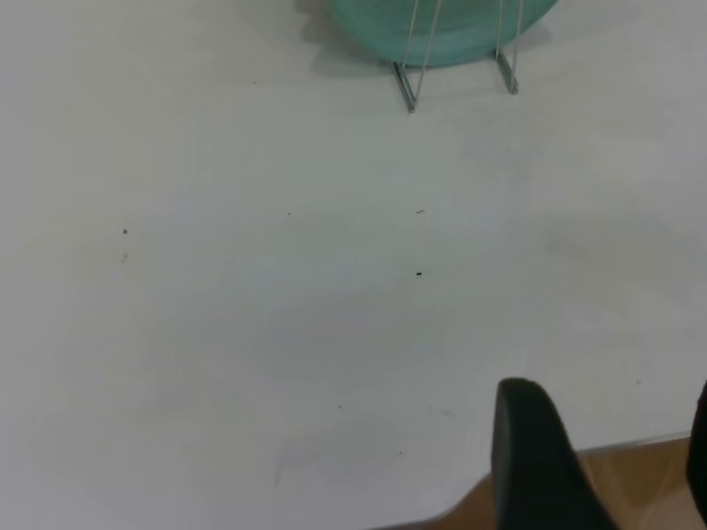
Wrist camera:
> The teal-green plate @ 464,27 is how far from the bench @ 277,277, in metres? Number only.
0.25
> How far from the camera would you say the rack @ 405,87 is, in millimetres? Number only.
542
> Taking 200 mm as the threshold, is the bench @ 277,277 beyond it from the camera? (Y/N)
Y
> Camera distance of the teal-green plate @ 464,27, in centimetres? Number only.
53
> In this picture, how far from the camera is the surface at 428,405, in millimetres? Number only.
430
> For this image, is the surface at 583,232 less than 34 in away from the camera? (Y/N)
Y
